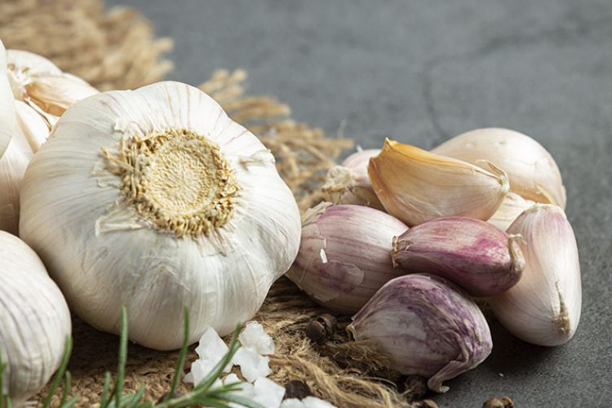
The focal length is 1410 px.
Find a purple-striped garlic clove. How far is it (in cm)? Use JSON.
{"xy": [425, 328], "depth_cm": 29.0}
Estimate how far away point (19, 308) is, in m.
0.265
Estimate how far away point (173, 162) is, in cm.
29.0
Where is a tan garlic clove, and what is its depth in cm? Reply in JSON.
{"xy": [543, 280], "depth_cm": 30.0}
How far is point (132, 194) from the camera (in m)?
0.283
